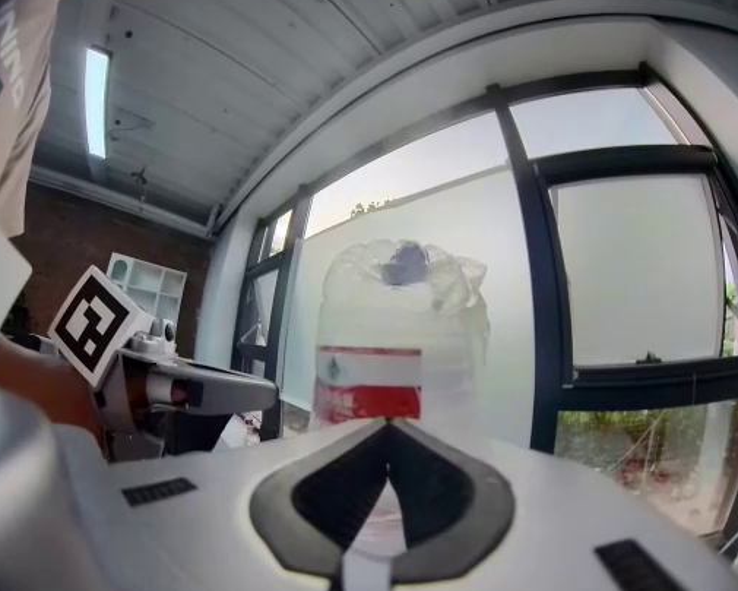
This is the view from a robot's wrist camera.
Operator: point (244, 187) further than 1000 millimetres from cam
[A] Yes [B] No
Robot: [A] Yes
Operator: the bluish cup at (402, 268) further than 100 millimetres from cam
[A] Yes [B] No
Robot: [A] Yes
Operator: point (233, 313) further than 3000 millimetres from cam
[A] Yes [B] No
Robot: [B] No
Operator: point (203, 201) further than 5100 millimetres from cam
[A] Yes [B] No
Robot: [B] No
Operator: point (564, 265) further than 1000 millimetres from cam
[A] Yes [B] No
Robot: [B] No
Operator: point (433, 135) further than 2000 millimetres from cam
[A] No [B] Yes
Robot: [A] No
